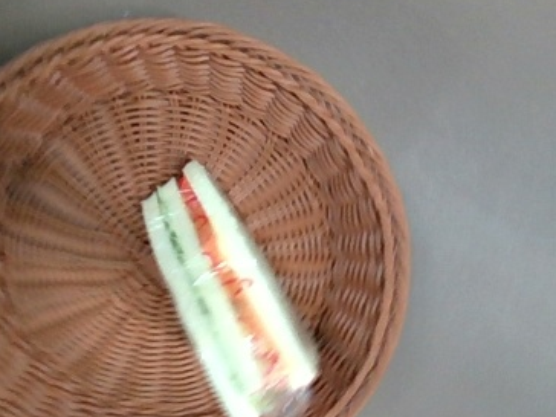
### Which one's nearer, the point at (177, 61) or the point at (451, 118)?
point at (177, 61)

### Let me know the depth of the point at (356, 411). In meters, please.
0.364

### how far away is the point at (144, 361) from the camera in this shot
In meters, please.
0.391

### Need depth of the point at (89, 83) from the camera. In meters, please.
0.343

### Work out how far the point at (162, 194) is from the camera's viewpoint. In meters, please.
0.352

